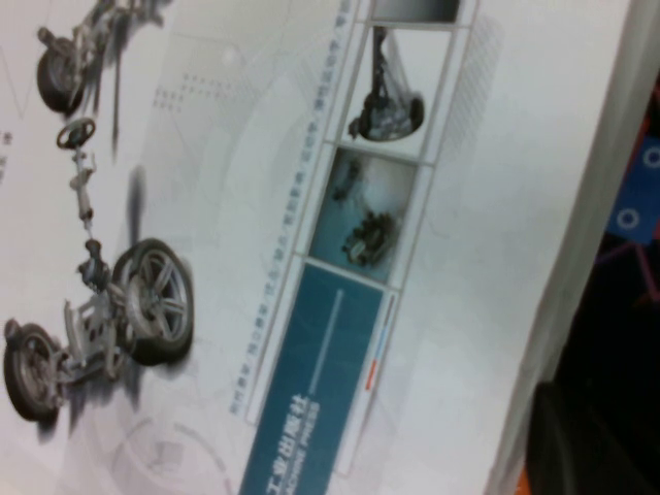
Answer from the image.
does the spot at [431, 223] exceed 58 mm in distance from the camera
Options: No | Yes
Yes
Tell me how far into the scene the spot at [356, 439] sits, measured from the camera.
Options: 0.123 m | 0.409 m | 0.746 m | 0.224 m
0.123 m
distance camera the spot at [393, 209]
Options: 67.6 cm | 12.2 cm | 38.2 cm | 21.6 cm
12.2 cm
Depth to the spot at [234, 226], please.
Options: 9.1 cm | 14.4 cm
14.4 cm
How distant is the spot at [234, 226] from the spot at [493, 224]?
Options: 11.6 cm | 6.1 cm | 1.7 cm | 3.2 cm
6.1 cm
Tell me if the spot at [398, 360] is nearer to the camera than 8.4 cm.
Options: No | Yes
No
